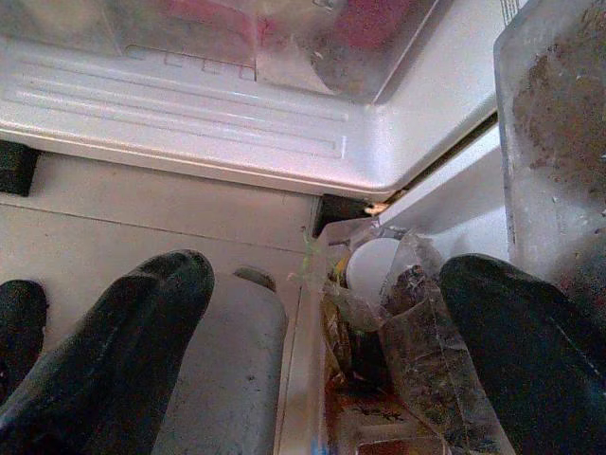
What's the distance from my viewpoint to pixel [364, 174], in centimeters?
Roughly 49.7 cm.

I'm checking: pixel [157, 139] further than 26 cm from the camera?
Yes.

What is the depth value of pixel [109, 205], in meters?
I'd say 0.557 m.

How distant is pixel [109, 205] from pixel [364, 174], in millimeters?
Around 367 mm, point to point.

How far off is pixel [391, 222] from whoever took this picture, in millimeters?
The camera is 388 mm from pixel [391, 222].

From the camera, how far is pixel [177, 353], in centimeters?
Close to 8.7 cm.

